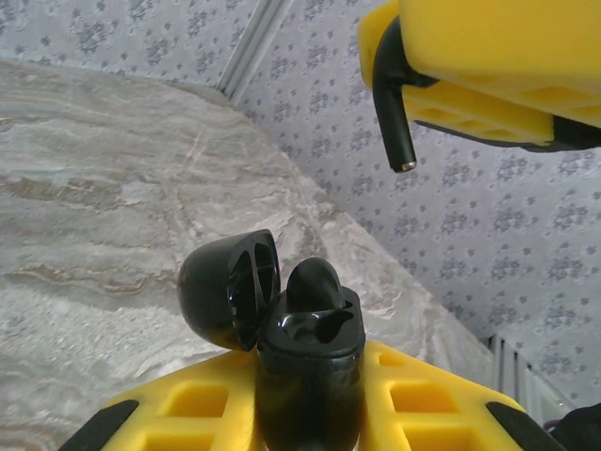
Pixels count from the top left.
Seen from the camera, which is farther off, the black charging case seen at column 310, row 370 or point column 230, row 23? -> Point column 230, row 23 is more distant.
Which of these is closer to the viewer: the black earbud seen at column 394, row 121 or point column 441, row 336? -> The black earbud seen at column 394, row 121.
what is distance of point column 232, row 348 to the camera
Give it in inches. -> 2.7 in, roughly.
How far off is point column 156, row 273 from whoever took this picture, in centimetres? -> Depth: 33.6 cm.
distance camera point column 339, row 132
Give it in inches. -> It's roughly 28.7 in from the lens.
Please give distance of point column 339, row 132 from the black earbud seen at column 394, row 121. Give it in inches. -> 26.4 in
